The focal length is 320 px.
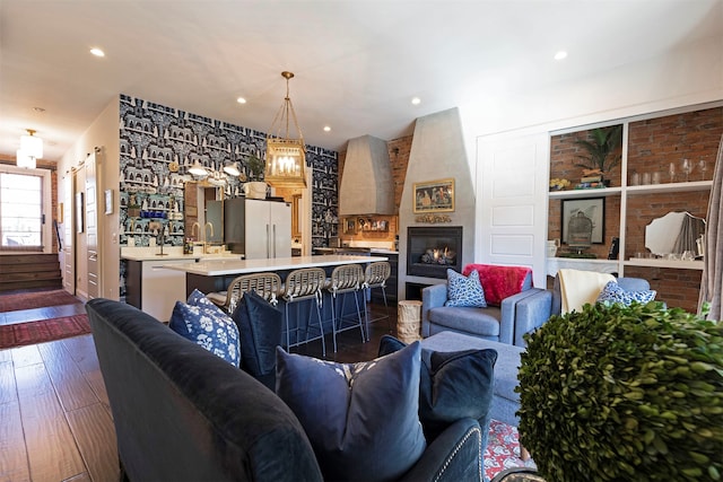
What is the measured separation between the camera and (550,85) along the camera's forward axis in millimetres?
4062

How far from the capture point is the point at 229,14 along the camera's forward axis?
272cm

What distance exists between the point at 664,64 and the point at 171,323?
16.6 ft

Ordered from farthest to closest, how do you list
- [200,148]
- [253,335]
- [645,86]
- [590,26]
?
[200,148]
[645,86]
[590,26]
[253,335]

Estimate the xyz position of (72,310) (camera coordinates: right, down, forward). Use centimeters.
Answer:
(-453, 110, 498)

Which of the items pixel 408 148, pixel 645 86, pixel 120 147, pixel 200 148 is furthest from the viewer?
pixel 408 148

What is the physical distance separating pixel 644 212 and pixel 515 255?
1.66 metres

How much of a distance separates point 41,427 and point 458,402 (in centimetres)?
266

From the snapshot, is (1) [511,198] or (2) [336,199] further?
(2) [336,199]

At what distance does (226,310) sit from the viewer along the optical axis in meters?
2.67

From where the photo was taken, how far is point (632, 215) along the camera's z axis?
13.8 feet

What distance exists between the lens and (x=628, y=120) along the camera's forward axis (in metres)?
3.66

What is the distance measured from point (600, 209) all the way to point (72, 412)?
598 cm

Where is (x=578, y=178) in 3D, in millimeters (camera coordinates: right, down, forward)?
(3161, -903, 4609)

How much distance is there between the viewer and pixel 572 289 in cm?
282

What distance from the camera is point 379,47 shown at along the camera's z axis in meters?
3.22

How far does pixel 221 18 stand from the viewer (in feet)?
9.12

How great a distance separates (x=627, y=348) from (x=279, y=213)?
17.2ft

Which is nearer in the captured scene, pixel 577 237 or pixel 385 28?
pixel 385 28

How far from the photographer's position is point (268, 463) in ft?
1.52

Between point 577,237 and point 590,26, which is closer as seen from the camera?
point 590,26

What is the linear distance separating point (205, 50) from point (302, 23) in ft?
3.77

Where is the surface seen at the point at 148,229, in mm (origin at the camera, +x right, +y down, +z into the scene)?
(-3098, -164, 4613)
